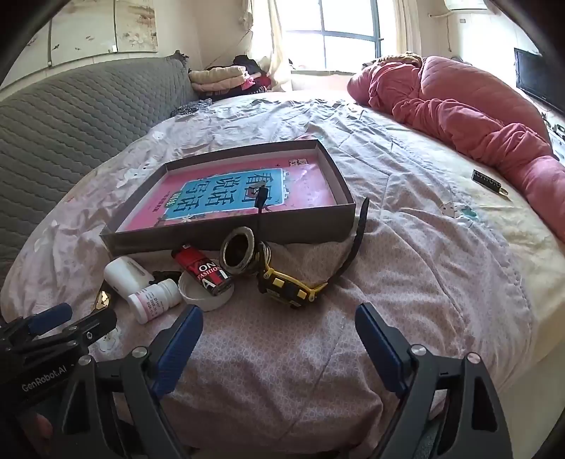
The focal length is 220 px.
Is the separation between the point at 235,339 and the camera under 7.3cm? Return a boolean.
False
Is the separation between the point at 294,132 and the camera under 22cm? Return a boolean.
False
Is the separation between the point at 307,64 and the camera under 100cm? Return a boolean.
False
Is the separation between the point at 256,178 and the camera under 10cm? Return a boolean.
False
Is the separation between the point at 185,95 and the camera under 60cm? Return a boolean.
False
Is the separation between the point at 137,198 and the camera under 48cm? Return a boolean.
True
